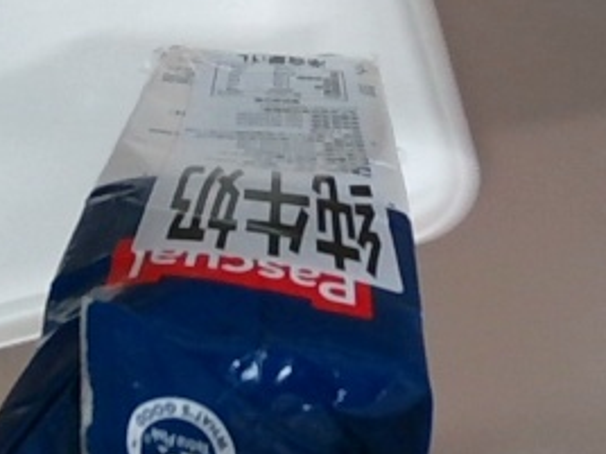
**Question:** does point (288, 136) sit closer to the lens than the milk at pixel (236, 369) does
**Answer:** No

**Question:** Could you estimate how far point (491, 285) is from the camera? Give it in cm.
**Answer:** About 43.4 cm.

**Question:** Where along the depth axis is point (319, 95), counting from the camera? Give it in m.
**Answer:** The camera is 0.231 m from point (319, 95).

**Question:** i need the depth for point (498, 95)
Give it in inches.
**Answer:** It's 14.7 in away.

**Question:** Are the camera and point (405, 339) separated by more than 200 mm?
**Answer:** No

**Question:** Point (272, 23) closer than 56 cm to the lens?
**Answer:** Yes

